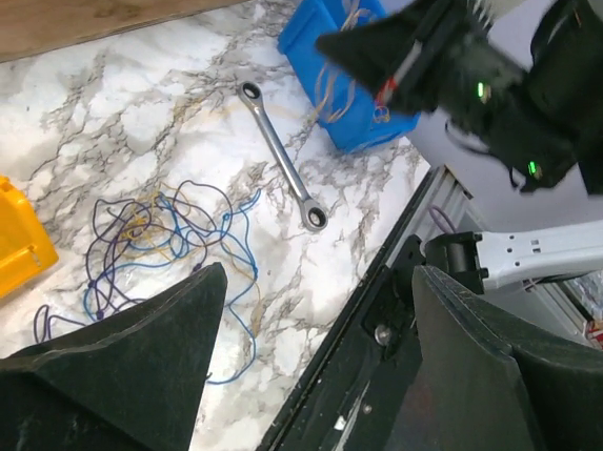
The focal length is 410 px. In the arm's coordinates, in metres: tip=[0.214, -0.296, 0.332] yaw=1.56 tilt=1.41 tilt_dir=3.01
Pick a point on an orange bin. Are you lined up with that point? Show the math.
Orange bin: pixel (26, 248)
Going straight down, the gripper lands at: (132, 379)
Offset right in the image ≈ -0.108 m
Offset up in the image ≈ 0.084 m
Image right, in the arm's axes = (cos(yaw), sin(yaw)) = (cos(1.56), sin(1.56)) = (0.011, 1.000)
Image up, in the arm's axes = (-sin(yaw), cos(yaw)) = (-1.000, 0.011)
Move = offset right × image right + offset up × image up = -0.108 × (0.011, 1.000) + 0.084 × (-1.000, 0.011) = (-0.085, -0.107) m
Target = tip + move = (0.214, -0.296) + (-0.085, -0.107) = (0.129, -0.403) m
Length of the move = √((-0.085)² + (-0.107)²) = 0.137 m
Lined up (within 0.02 m)? 0.137 ≥ 0.02, so no
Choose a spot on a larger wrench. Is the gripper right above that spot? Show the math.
Larger wrench: pixel (314, 217)
Going straight down, the gripper lands at: (132, 379)
Offset right in the image ≈ 0.184 m
Offset up in the image ≈ 0.227 m
Image right, in the arm's axes = (cos(yaw), sin(yaw)) = (cos(1.56), sin(1.56)) = (0.011, 1.000)
Image up, in the arm's axes = (-sin(yaw), cos(yaw)) = (-1.000, 0.011)
Move = offset right × image right + offset up × image up = 0.184 × (0.011, 1.000) + 0.227 × (-1.000, 0.011) = (-0.225, 0.186) m
Target = tip + move = (0.214, -0.296) + (-0.225, 0.186) = (-0.011, -0.110) m
Length of the move = √((-0.225)² + 0.186²) = 0.292 m
Lined up (within 0.02 m)? 0.292 ≥ 0.02, so no
